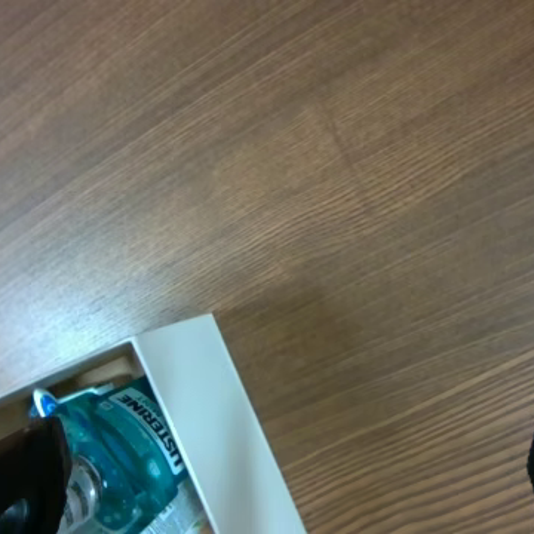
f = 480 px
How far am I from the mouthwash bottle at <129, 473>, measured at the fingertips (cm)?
About 17.6 cm.
